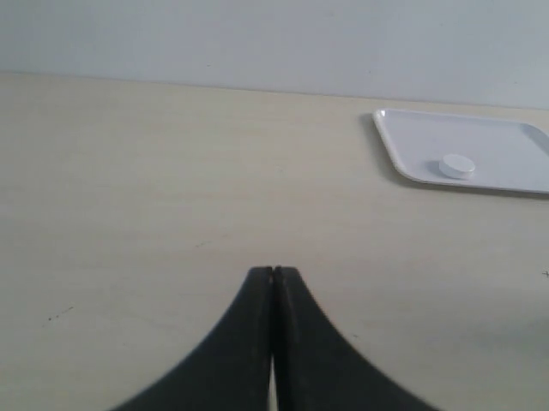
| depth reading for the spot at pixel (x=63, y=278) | 0.341 m. |
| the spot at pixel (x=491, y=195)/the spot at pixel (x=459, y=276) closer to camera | The spot at pixel (x=459, y=276). |
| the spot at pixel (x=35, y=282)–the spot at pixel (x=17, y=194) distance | 0.124 m. |
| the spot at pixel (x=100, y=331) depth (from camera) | 0.305 m. |
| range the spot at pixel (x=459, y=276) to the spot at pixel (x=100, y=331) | 0.304 m. |
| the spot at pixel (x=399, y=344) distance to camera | 0.322 m. |
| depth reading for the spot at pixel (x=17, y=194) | 0.417 m. |
